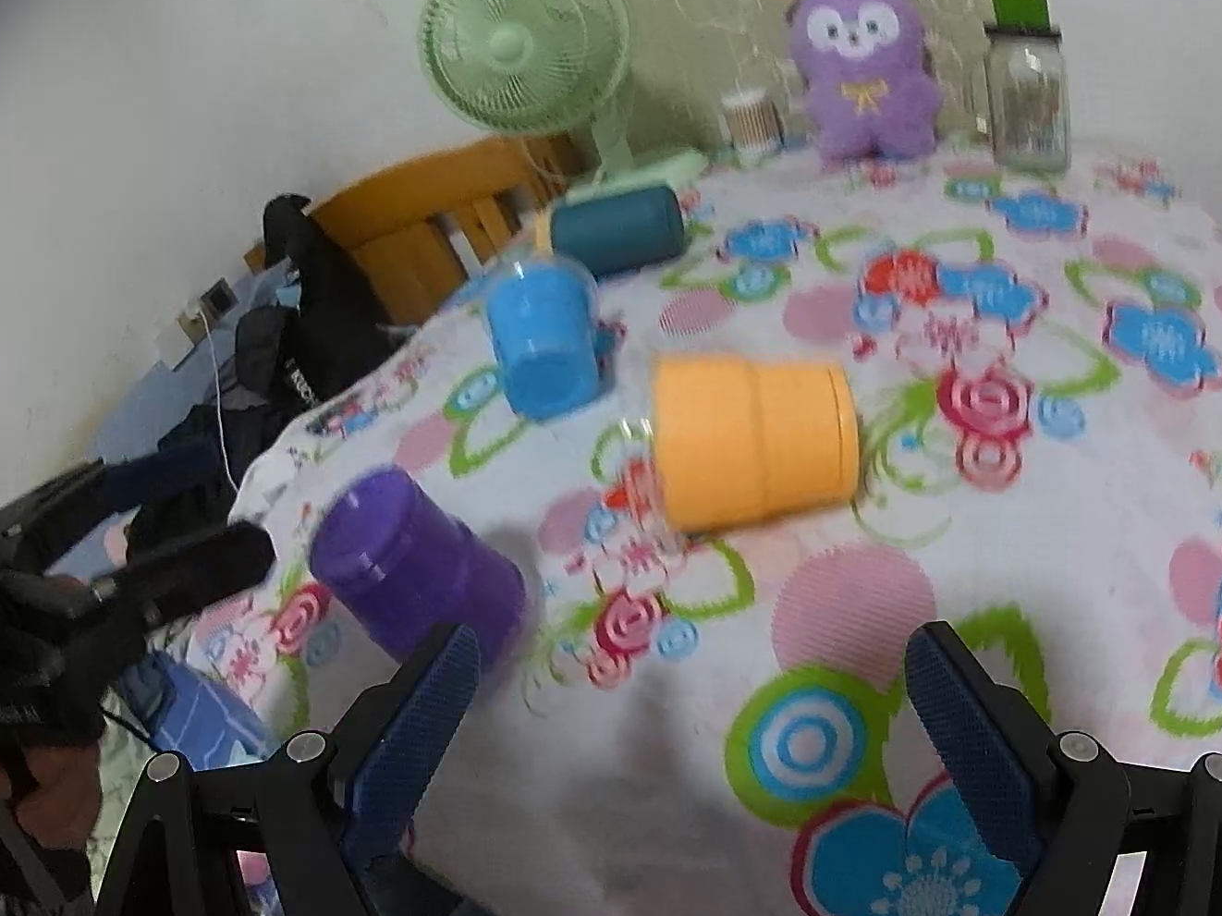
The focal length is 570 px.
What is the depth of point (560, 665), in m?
0.211
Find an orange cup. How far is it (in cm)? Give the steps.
Pixel: (749, 441)
Edges: (653, 443), (858, 443)
Size in pixels = 858 − 653 = 205 px
Actual size ≈ 7.1 cm
Depth = focal length × actual size ÷ size in pixels = 570 × 7.1 ÷ 205 = 19.7 cm
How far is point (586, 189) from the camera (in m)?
0.584
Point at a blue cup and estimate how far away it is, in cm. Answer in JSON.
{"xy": [543, 299], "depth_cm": 30.5}
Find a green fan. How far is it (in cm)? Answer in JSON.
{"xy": [522, 36], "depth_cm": 38.1}
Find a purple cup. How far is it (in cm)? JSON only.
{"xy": [405, 566], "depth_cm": 17.3}
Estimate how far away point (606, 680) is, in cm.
20.1
